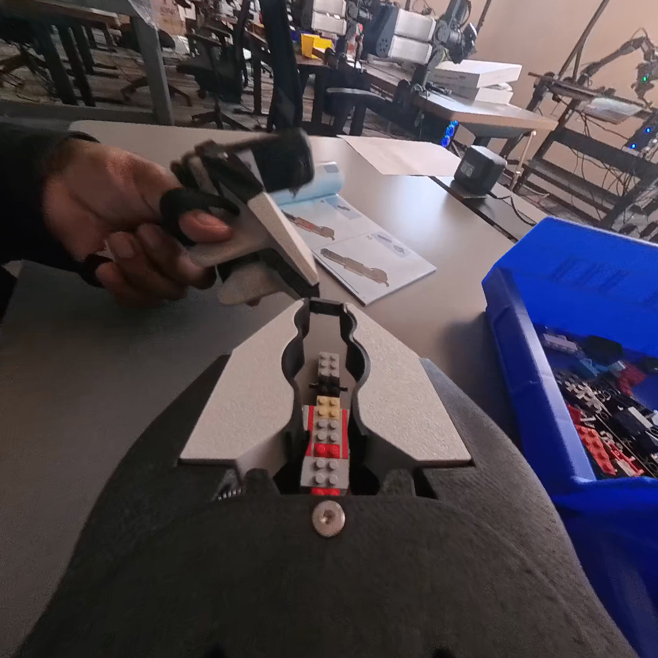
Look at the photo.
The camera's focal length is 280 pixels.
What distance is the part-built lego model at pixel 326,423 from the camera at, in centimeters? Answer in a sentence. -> From the lens, the part-built lego model at pixel 326,423 is about 18 cm away.
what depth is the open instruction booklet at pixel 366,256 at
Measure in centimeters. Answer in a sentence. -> The open instruction booklet at pixel 366,256 appears at a camera distance of 33 cm.
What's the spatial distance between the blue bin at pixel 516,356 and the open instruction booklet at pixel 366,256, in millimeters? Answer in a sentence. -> The Euclidean distance from the blue bin at pixel 516,356 to the open instruction booklet at pixel 366,256 measures 188 mm.
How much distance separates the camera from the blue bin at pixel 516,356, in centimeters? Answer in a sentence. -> From the viewpoint of this photo, the blue bin at pixel 516,356 is 21 cm away.
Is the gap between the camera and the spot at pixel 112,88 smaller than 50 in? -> no
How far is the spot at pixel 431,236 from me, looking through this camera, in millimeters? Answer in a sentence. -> The estimated depth of the spot at pixel 431,236 from the camera is 391 mm.
